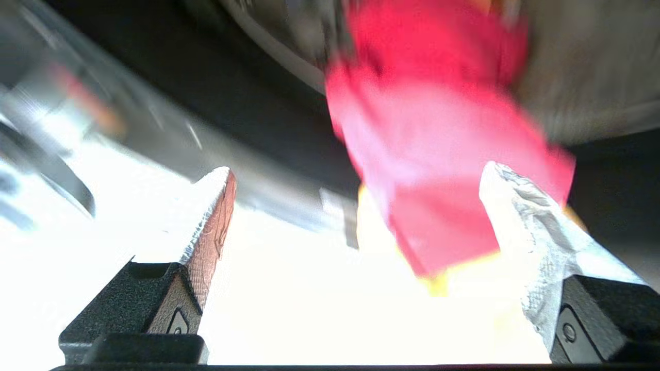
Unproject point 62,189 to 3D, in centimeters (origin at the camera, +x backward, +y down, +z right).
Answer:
(-29.0, 0.3, -23.8)

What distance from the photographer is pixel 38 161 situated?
0.26m

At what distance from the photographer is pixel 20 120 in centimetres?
22.2

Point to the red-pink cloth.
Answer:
[439, 144]

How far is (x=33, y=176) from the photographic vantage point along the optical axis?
0.26m

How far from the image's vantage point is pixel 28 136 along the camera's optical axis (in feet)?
0.77

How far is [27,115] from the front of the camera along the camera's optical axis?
22.4 centimetres

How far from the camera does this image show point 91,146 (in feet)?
0.95

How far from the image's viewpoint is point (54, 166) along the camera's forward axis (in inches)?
10.69

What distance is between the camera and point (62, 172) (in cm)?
28.1
